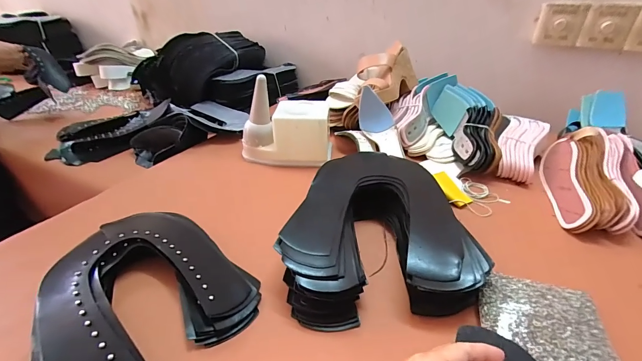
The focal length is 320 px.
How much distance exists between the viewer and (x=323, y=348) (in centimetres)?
37.7

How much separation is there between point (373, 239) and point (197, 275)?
258mm

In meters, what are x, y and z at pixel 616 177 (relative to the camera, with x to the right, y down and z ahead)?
(0.492, -0.005, 0.535)

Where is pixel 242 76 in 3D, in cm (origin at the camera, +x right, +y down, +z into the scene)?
(-23.7, -31.5, 97.7)

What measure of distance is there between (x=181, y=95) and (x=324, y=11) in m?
0.500

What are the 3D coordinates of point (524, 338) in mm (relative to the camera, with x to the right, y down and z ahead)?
(220, 171, 348)

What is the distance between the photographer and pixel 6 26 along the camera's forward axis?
1283 millimetres

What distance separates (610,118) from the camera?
0.676 m

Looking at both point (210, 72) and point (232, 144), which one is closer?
point (232, 144)

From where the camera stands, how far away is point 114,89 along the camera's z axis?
130.3 cm

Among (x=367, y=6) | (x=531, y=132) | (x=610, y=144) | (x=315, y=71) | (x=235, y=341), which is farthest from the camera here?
(x=315, y=71)

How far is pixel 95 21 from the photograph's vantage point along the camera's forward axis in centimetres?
155.5

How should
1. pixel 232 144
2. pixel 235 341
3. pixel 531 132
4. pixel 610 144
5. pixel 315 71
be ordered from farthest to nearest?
pixel 315 71, pixel 232 144, pixel 531 132, pixel 610 144, pixel 235 341

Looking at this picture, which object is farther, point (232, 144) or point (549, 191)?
point (232, 144)

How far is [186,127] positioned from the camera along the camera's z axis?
2.514 ft

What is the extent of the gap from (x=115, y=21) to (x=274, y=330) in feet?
5.739

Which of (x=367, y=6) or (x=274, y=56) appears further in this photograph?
(x=274, y=56)

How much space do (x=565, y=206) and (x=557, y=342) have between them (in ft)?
0.932

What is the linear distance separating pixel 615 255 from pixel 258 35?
3.579 ft

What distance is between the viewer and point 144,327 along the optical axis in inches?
14.64

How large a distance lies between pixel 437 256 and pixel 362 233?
0.149 metres

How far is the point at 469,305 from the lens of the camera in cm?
40.1

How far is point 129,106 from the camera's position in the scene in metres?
1.124
